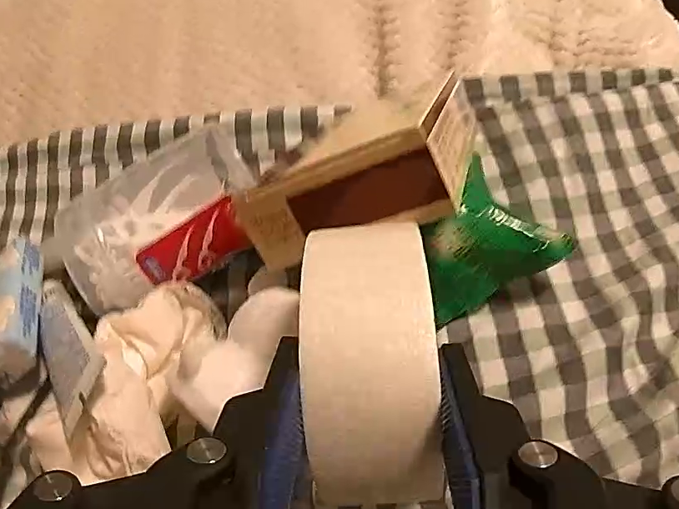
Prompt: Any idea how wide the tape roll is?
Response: around 1.1in

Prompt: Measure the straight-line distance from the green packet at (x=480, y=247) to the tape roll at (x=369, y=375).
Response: around 3.7in

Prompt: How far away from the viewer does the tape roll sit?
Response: around 4.0in

